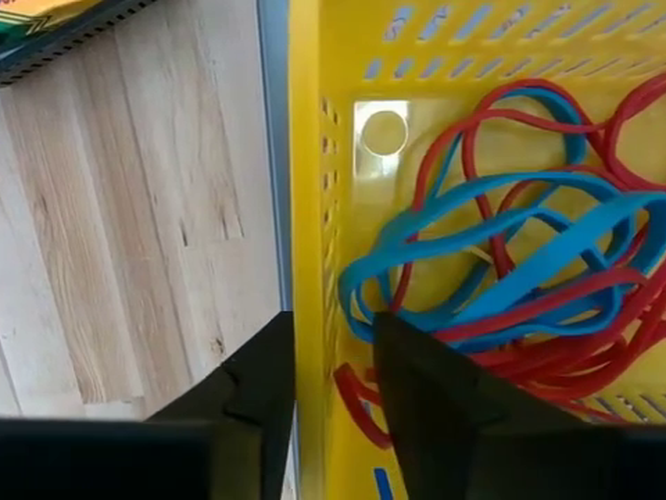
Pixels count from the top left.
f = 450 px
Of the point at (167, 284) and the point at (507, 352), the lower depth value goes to the point at (507, 352).
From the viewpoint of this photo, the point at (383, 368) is 9.6 centimetres away.
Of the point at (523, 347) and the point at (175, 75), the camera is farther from the point at (175, 75).
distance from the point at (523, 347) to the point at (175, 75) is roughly 23.6 centimetres
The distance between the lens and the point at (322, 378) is 8.3 centimetres.
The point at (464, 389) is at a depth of 6.9 centimetres.
